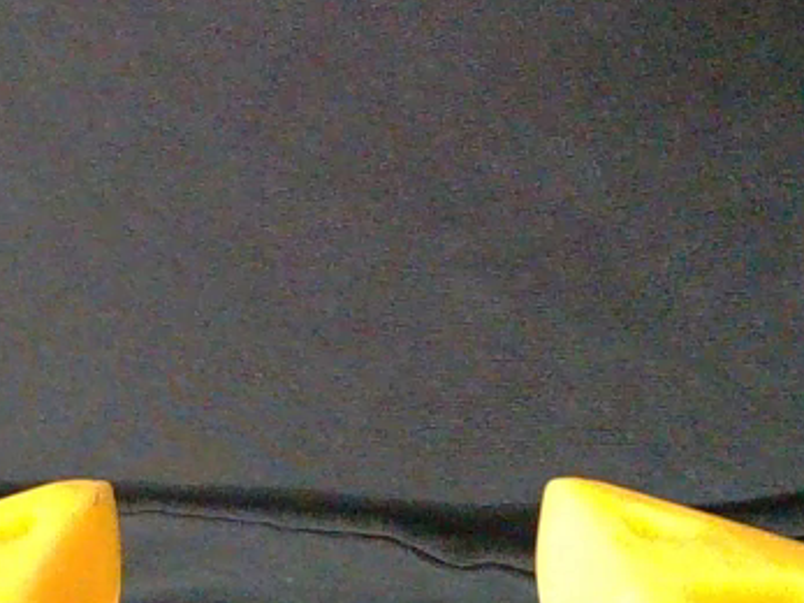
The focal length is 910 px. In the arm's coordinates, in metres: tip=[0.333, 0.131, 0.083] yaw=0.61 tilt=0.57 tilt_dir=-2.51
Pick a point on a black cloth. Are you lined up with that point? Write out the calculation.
Black cloth: at (385, 77)
Spot straight below the gripper: (555, 243)
Gap right in the picture ≈ -0.031 m
Gap up in the picture ≈ 0.023 m
Picture right, in the arm's axes = (cos(yaw), sin(yaw)) = (cos(0.61), sin(0.61)) = (0.820, 0.573)
Picture up, in the arm's axes = (-sin(yaw), cos(yaw)) = (-0.573, 0.820)
Move = gap right · picture right + gap up · picture up = -0.031 · (0.820, 0.573) + 0.023 · (-0.573, 0.820) = (-0.039, 0.001) m
Target = tip + move = (0.333, 0.131) + (-0.039, 0.001) = (0.294, 0.132) m
Length of the move = √((-0.039)² + 0.001²) = 0.039 m
Lined up (within 0.02 m)? 0.039 ≥ 0.02, so no
